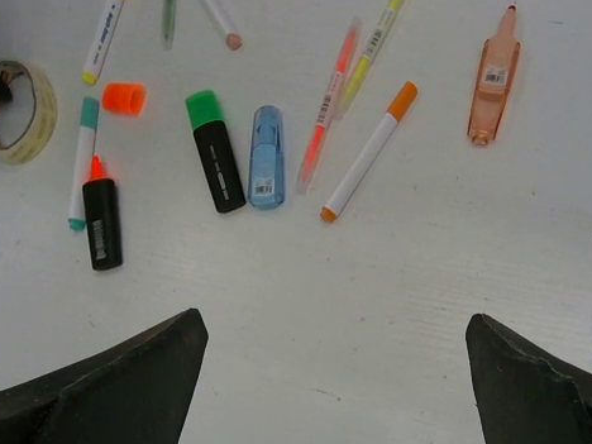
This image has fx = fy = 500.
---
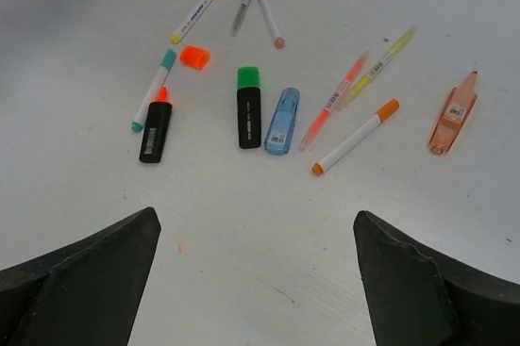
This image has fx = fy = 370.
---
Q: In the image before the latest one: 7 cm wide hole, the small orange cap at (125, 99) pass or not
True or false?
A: true
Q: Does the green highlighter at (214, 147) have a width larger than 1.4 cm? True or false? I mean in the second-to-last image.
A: true
